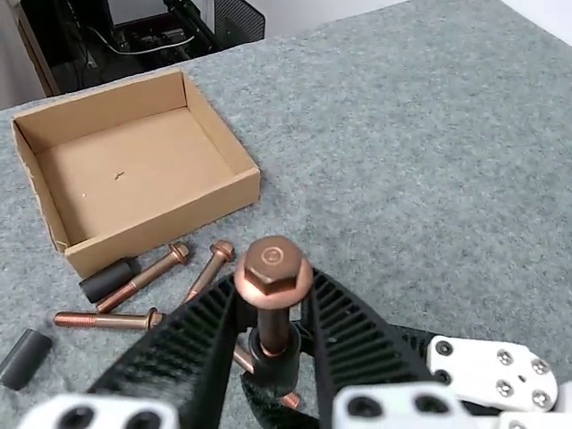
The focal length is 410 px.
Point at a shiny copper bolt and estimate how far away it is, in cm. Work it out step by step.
Location: (180, 252)
Opposite edges: (97, 305), (187, 247)
Apparent size = sqrt((187 - 97)**2 + (305 - 247)**2) = 107 px
Physical size ~ 8.0 cm
Distance = focal length * physical size / apparent size = 410 * 8.0 / 107 = 30.7 cm
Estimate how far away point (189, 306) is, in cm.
10.9
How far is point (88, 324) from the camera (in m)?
0.305
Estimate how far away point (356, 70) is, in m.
0.502
